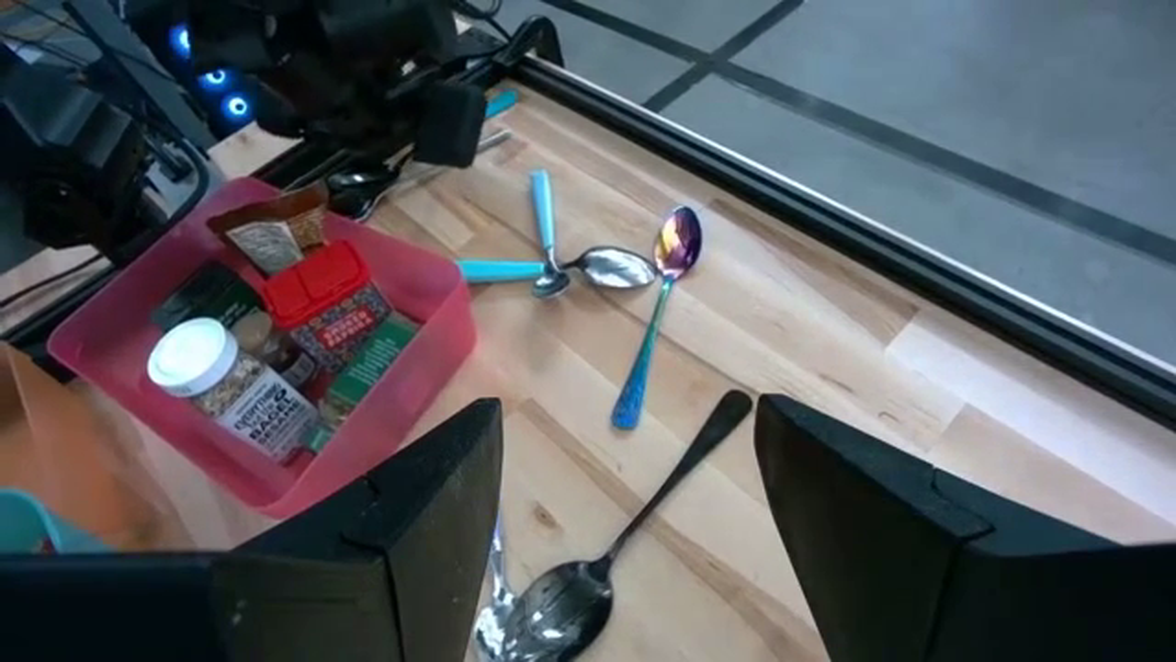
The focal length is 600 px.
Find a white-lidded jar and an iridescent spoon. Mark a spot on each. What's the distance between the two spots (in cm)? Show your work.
White-lidded jar: pixel (203, 368), depth ≈ 32.0 cm
Iridescent spoon: pixel (680, 238), depth ≈ 44.0 cm
Gap in the image plane ≈ 29.0 cm
Depth gap = 44.0 - 32.0 = 12.0 cm
Straight-line distance = sqrt(gap in the image plane^2 + depth gap^2) = sqrt(29.0^2 + 12.0^2) = 31.4 cm
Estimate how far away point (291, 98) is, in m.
0.378
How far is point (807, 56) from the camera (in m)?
1.950
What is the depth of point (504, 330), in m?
0.439
